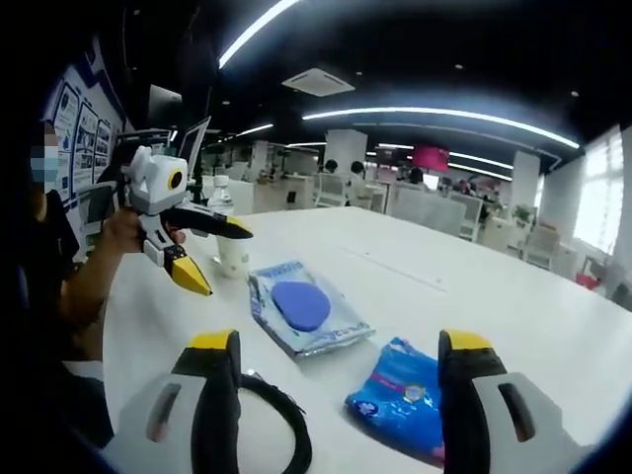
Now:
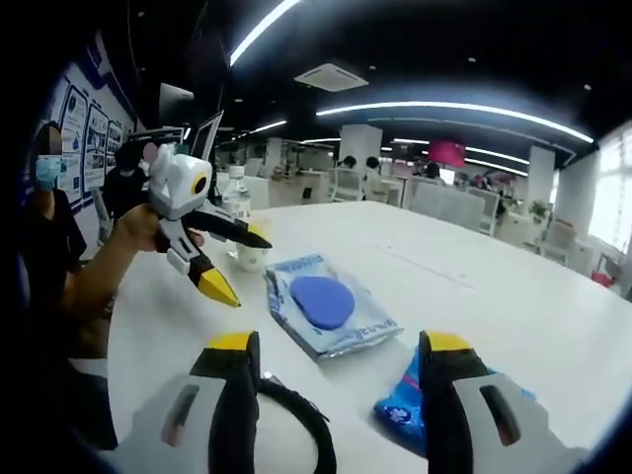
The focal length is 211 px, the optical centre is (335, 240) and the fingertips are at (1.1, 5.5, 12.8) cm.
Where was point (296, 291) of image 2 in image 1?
[277, 296]
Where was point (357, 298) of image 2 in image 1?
[333, 302]
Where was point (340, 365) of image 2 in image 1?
[315, 364]
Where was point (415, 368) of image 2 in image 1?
[385, 367]
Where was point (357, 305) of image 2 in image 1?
[333, 309]
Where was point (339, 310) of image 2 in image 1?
[315, 313]
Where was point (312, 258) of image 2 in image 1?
[292, 264]
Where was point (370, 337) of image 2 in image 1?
[343, 338]
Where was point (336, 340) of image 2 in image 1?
[311, 340]
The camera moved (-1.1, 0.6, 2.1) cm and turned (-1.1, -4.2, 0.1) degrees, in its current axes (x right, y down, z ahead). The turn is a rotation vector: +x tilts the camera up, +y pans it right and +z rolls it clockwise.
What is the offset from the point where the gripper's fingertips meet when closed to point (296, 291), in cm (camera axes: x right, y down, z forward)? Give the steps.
Match in image 1: (277, 296)
Lens distortion: small
With the camera's turn undone = (277, 296) rotated by (1.1, 4.2, -0.1) degrees = (294, 291)
Shift in x = 294 - 296 = -2 px, too small to triangulate
Estimated depth ≈ 28.0 cm
Right of the camera ≈ -5.3 cm
Down from the camera ≈ 7.1 cm
From the fingertips = (right, down, depth) - fingertips = (-5.3, 7.1, 28.0) - (1.1, 5.5, 12.8) = (-6.4, 1.6, 15.2) cm
Is that point where the fingertips would close? no
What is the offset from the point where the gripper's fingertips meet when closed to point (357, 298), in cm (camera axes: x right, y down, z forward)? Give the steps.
Match in image 1: (333, 302)
Lens distortion: small
With the camera's turn undone = (333, 302) rotated by (1.1, 4.2, -0.1) degrees = (349, 298)
Shift in x = 349 - 357 = -8 px, too small to triangulate
Estimated depth ≈ 27.5 cm
Right of the camera ≈ 3.1 cm
Down from the camera ≈ 7.9 cm
From the fingertips = (right, down, depth) - fingertips = (3.1, 7.9, 27.5) - (1.1, 5.5, 12.8) = (2.0, 2.4, 14.7) cm
Is that point where the fingertips would close? no
